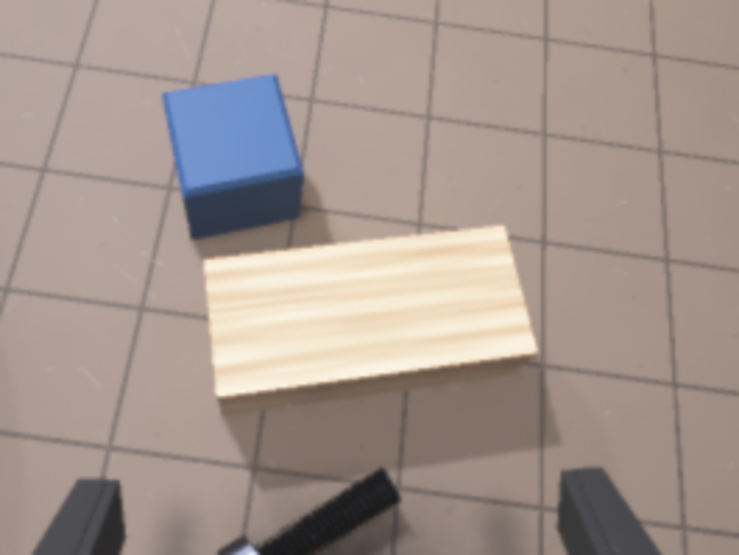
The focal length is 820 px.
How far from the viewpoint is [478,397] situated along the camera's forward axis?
0.225 m

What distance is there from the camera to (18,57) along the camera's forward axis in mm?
243

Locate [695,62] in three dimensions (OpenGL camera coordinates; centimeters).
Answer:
(10.9, 7.2, -27.3)

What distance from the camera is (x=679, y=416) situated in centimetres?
23.1

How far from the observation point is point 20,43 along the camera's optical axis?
245 millimetres

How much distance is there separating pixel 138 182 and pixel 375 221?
70mm

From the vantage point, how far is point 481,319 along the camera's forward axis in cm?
20.7

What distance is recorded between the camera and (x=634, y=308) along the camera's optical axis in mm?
240

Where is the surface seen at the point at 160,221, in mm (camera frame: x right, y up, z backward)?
(-60, 16, -231)

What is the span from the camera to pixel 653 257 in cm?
24.6

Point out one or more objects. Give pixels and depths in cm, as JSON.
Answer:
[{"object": "bolt", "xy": [302, 536], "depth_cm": 19.7}, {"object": "cube", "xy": [235, 154], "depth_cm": 20.6}, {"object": "block", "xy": [363, 319], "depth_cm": 20.3}]

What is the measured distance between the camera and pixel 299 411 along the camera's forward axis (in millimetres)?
218
